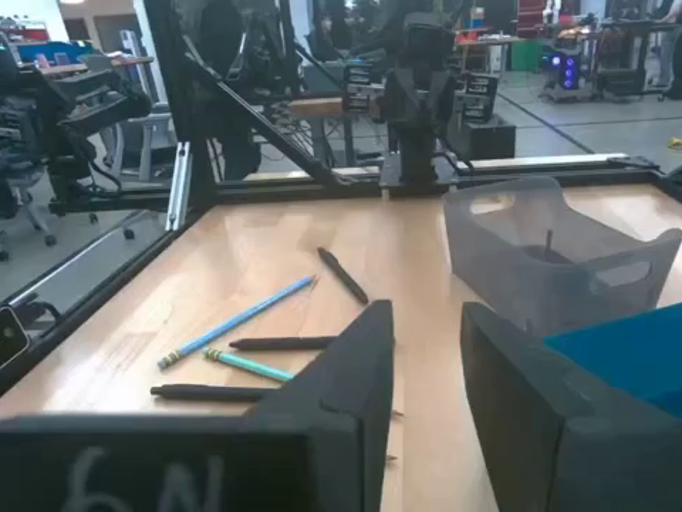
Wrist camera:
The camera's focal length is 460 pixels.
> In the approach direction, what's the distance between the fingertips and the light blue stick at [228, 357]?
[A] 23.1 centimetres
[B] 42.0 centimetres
[A]
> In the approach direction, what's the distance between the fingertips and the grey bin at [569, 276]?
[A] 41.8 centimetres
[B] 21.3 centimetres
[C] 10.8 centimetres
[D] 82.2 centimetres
[B]
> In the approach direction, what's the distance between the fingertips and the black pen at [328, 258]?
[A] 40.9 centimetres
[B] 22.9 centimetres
[A]
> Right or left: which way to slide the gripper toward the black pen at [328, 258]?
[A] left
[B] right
[A]
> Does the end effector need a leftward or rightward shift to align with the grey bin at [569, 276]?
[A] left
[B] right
[B]
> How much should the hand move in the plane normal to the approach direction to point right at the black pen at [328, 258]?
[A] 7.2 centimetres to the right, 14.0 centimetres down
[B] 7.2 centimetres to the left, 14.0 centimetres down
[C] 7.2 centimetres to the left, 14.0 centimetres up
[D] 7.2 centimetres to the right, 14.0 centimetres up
[B]
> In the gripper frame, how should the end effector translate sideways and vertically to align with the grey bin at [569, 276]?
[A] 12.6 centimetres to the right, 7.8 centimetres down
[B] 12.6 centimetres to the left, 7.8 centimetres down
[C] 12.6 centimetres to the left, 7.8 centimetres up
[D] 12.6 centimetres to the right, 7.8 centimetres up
[A]
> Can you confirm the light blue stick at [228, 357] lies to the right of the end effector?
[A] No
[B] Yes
[A]
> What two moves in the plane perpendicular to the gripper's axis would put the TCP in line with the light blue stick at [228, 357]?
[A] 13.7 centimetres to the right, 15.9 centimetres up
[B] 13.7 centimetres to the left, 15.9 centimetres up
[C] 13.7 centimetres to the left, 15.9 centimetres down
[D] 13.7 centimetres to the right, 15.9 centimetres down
[C]
